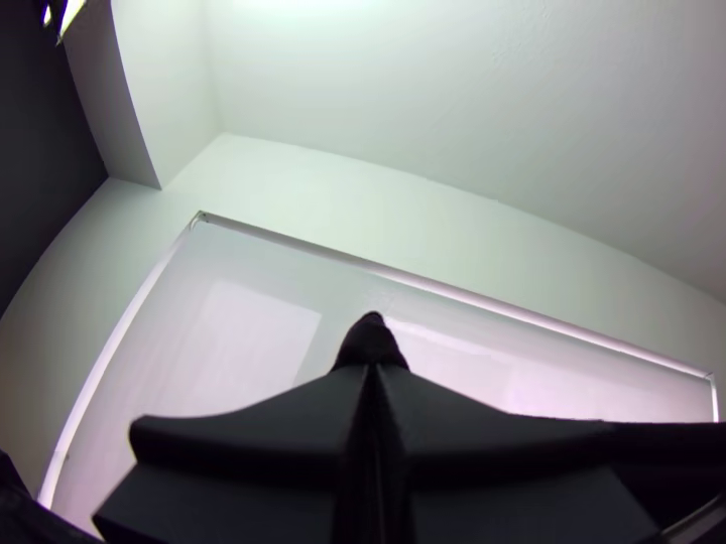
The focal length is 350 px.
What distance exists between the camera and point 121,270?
84.3 cm

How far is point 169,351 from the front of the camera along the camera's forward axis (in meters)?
0.733

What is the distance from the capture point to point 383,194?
103.4 centimetres

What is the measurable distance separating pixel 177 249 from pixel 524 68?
106.7cm

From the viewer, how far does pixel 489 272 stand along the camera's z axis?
2.916ft

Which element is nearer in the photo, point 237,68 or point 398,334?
point 398,334

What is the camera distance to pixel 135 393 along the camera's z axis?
26.08 inches

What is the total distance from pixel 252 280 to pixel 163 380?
0.339 meters

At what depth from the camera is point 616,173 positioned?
797mm

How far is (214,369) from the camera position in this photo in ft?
2.360

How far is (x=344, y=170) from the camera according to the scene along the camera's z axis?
109.4cm

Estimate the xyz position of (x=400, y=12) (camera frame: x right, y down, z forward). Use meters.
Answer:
(0.093, -0.668, 0.707)

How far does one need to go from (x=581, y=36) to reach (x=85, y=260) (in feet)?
5.075

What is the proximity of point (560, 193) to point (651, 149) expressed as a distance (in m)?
0.341

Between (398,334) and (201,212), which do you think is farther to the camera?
(201,212)

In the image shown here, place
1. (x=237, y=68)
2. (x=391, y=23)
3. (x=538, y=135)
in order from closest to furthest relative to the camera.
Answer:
(x=391, y=23) → (x=538, y=135) → (x=237, y=68)

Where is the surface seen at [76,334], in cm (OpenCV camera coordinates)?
(-79.9, 17.0, 71.1)

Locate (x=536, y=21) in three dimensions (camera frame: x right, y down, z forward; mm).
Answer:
(416, -611, 600)

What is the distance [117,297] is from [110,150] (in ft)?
1.987

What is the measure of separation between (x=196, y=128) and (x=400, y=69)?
75.2 centimetres

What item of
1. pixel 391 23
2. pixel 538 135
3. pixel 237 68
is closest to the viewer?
pixel 391 23

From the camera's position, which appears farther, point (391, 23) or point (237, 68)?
point (237, 68)

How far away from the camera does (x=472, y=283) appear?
865 millimetres
